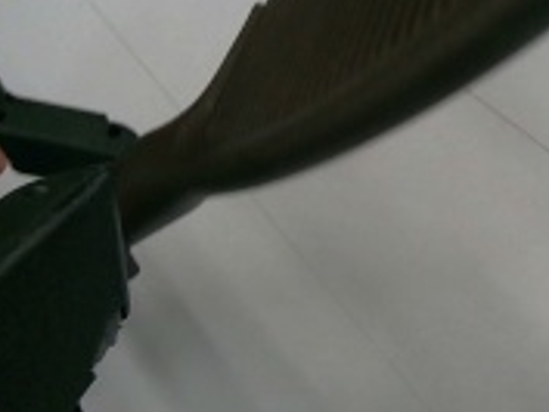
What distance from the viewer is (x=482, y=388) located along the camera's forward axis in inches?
8.31

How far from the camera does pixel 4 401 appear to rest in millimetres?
71

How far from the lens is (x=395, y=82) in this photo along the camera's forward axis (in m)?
0.072

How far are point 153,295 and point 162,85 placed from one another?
0.115 meters

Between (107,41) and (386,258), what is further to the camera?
(107,41)

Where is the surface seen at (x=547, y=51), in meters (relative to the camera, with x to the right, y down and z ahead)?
(0.105, -0.060, 0.244)

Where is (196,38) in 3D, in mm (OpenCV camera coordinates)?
(-39, -88, 358)

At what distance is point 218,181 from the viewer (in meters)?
0.107

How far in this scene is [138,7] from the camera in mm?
397

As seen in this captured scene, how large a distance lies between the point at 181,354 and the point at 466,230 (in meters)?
0.125

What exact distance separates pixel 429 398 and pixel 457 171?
8.2 centimetres

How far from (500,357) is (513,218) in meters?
0.048

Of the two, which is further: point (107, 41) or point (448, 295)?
point (107, 41)

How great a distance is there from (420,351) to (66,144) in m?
0.131

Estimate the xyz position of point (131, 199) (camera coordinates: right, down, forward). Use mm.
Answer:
(-27, -1, 139)

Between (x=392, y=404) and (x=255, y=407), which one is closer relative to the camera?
(x=392, y=404)

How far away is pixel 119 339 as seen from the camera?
30.3 centimetres

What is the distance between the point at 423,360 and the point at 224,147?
0.484 ft

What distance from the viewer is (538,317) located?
0.685ft

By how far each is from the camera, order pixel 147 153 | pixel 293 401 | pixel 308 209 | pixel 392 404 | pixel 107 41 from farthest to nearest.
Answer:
pixel 107 41, pixel 308 209, pixel 293 401, pixel 392 404, pixel 147 153

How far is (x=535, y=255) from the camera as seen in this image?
21.7 cm

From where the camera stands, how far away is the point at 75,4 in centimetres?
43.1

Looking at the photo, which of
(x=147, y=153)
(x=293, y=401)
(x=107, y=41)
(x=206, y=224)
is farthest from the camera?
(x=107, y=41)
